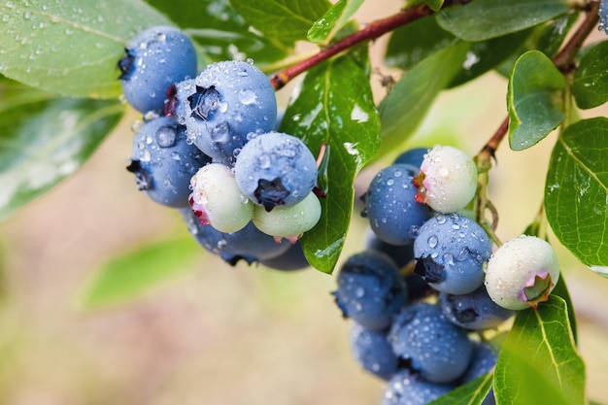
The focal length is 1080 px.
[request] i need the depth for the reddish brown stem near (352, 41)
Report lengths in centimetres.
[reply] 19.1
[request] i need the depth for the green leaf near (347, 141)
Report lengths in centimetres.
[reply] 18.0
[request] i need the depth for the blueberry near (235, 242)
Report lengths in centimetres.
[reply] 18.8
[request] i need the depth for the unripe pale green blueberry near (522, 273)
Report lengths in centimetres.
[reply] 16.5
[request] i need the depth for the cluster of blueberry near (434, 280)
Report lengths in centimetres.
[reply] 17.6
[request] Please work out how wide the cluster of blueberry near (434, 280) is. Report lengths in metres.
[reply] 0.036
